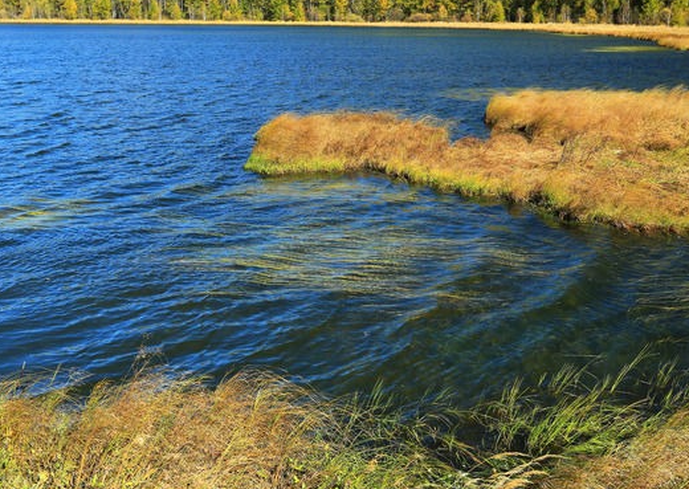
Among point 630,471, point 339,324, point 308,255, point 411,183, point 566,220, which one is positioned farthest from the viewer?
point 411,183

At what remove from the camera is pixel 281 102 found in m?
44.1

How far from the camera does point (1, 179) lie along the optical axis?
78.6 feet

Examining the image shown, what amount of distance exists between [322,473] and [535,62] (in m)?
72.9

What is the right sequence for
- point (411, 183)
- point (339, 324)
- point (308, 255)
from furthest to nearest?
point (411, 183) > point (308, 255) > point (339, 324)

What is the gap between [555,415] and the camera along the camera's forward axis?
922cm

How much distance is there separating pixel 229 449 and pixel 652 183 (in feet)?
56.3

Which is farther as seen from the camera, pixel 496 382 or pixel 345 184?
pixel 345 184

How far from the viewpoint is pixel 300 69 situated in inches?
2643

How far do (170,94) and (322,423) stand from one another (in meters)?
44.0

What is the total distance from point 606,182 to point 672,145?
6.02 m

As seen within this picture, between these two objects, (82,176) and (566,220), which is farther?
(82,176)

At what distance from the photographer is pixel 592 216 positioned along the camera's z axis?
18730 millimetres

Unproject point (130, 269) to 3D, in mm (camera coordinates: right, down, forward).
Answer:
(-5231, 617, 15455)

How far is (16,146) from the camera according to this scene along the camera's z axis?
29.8 m

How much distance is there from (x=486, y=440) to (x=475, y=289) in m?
5.61

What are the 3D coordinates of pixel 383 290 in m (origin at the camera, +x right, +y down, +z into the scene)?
(0.85, 1.02, 13.95)

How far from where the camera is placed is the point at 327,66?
6962cm

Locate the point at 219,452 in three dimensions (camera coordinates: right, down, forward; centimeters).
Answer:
(-142, 236, 712)

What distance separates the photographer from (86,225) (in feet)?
61.7

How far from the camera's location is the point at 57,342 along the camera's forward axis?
11907mm

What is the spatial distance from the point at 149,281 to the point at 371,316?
545 centimetres

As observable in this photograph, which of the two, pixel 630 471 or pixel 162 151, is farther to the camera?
pixel 162 151
